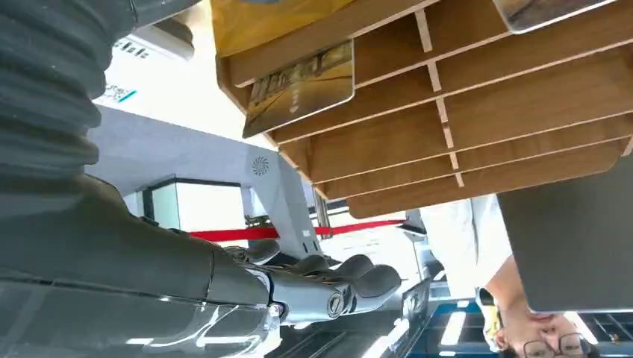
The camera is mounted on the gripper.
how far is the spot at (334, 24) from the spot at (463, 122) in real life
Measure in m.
0.112 m
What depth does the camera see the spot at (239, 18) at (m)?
0.169 m
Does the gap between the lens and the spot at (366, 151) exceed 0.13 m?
yes
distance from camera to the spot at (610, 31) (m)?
0.146 m
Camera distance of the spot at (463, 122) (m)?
0.209 m
